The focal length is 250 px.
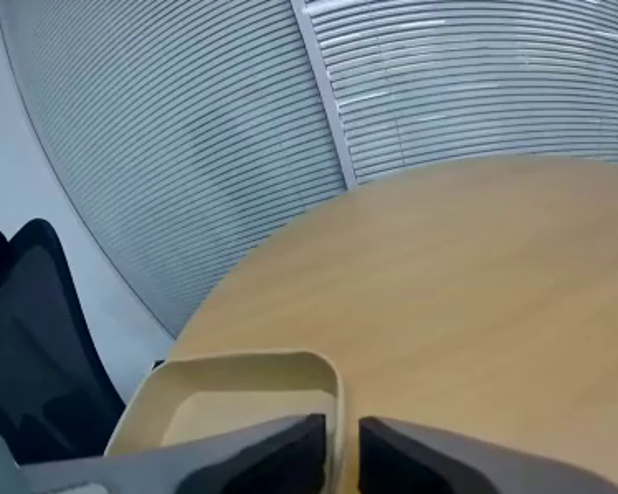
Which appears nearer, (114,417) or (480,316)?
(480,316)

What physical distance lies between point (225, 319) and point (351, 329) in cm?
17.8

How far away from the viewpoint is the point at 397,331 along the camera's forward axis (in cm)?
21.4

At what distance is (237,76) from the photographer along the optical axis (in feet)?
2.388

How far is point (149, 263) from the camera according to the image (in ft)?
3.596

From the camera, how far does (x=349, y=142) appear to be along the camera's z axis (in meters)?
0.771

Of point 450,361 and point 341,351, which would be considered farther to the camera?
point 341,351

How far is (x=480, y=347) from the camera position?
0.167m

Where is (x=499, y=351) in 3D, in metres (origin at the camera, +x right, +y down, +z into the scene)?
(0.155, 0.079, 0.157)

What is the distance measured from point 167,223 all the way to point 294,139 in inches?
24.13

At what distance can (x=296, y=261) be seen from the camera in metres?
0.398

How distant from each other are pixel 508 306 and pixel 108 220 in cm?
138.9

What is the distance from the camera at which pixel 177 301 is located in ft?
3.911

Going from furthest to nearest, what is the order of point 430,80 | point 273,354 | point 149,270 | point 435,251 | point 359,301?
point 149,270
point 430,80
point 435,251
point 359,301
point 273,354

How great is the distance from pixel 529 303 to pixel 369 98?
2.371ft

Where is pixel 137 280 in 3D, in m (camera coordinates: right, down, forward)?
(-0.873, 0.137, 1.155)

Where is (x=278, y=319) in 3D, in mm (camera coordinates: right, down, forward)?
(-37, 84, 283)

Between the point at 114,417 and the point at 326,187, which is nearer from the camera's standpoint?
the point at 114,417

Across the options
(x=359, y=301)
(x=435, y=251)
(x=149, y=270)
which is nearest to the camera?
(x=359, y=301)

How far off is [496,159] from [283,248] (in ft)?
2.044

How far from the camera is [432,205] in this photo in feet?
1.402

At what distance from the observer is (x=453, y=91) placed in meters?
0.659

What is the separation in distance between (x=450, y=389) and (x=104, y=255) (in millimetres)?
1513
